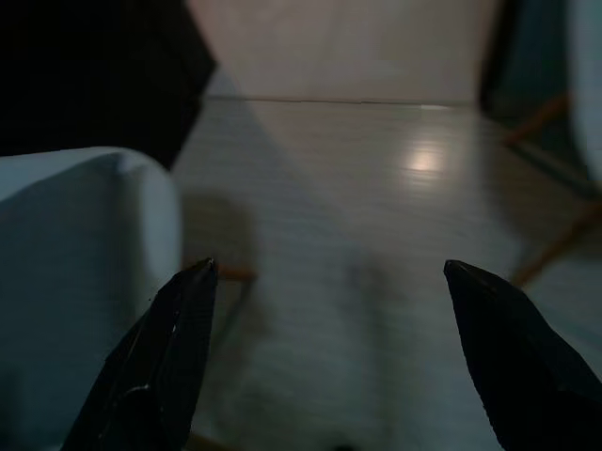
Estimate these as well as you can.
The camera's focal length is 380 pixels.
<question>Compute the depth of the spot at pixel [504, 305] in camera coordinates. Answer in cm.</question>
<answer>8.4 cm.</answer>
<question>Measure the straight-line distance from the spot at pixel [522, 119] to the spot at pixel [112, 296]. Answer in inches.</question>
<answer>34.8 in.</answer>
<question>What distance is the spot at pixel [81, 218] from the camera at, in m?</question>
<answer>0.369 m.</answer>
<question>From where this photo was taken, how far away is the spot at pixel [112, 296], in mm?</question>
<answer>353 mm.</answer>
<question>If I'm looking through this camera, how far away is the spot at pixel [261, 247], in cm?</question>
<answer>87.5 cm.</answer>
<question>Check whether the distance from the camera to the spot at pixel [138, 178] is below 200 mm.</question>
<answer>No.</answer>
